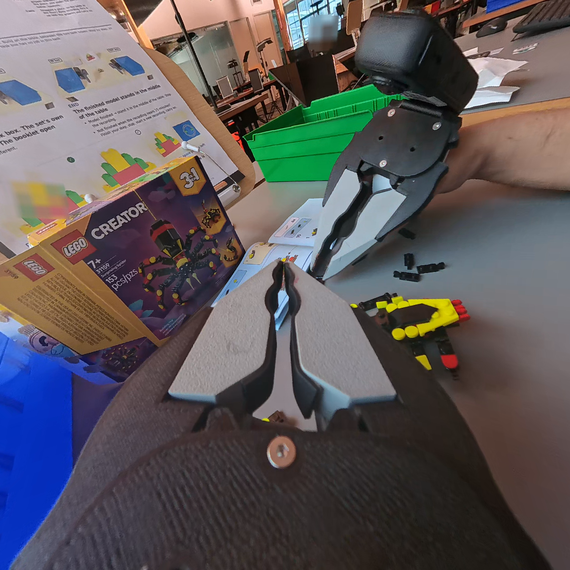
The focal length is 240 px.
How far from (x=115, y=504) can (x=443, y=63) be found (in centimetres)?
22.5

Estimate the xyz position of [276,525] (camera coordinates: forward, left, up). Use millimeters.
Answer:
(41, 1, -41)

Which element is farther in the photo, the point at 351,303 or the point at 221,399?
the point at 351,303

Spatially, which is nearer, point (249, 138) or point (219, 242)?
point (219, 242)

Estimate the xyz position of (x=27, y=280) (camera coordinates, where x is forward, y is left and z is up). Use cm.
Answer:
(17.2, 18.5, 0.3)

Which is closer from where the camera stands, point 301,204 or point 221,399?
point 221,399

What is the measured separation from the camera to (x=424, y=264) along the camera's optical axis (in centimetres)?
23.4

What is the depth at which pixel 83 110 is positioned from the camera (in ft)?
0.91

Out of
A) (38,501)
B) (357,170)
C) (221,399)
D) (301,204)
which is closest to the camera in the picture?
(221,399)

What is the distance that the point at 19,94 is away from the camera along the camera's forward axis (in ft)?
0.82

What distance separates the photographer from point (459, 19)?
4.45 metres

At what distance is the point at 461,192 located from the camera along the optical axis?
0.30m

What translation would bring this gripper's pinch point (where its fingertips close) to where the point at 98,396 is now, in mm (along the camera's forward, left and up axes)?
(84, 184, -125)

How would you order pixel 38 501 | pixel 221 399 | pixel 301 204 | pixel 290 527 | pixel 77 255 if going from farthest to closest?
1. pixel 301 204
2. pixel 77 255
3. pixel 38 501
4. pixel 221 399
5. pixel 290 527

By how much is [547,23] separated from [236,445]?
3.821 ft

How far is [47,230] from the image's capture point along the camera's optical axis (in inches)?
7.49

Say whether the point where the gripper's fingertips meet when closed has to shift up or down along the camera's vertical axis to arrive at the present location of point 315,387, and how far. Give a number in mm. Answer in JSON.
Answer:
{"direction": "down", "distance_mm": 44}

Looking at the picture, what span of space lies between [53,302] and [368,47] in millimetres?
274

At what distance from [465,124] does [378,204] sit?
381 mm

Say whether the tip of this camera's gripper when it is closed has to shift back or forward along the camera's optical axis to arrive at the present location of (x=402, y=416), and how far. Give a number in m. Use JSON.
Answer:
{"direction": "back", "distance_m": 0.092}

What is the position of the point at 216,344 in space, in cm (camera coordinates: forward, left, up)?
(7.9, 2.3, -2.0)

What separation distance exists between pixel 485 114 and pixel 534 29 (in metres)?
0.60

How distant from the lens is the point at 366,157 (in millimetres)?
211

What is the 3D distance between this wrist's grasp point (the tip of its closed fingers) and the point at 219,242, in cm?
16.2

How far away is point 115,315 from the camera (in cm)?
22.0

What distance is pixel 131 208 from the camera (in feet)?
0.69

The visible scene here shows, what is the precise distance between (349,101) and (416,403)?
631 mm
